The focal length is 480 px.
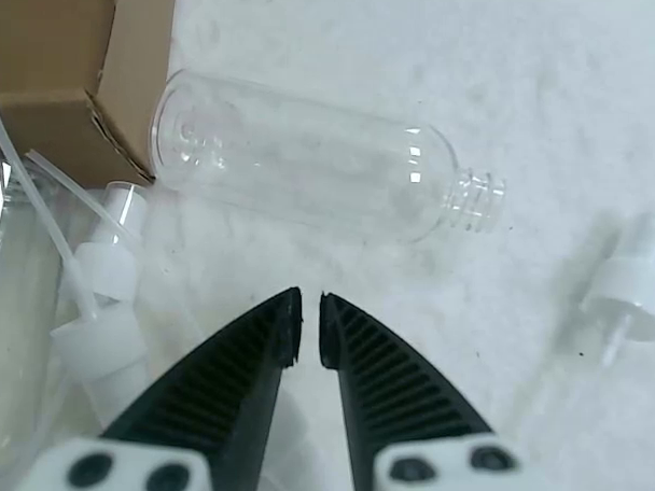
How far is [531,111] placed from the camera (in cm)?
19.3

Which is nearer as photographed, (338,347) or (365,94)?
(338,347)

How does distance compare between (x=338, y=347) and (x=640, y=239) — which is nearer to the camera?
(x=338, y=347)

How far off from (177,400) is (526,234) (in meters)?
0.135

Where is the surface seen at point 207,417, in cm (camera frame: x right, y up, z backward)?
(-2.2, -3.2, -9.0)

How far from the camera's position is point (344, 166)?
18.6 cm

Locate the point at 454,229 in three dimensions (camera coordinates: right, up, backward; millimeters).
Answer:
(46, 6, -177)

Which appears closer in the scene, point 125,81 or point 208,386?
point 208,386

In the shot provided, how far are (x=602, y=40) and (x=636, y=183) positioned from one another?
6.7cm

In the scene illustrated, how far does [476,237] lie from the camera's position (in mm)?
176

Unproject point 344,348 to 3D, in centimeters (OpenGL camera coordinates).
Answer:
(0.4, -2.5, -11.7)

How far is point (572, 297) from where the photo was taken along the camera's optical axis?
0.552 ft

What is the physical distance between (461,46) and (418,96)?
0.104ft

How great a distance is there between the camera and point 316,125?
0.632ft

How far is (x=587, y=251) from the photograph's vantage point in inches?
6.84

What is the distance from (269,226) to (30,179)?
8.7cm

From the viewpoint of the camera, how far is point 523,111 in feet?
0.635

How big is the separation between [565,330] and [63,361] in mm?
166

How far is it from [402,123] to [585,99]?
0.245 feet

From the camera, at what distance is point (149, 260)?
0.176 metres

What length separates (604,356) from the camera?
16.0 centimetres
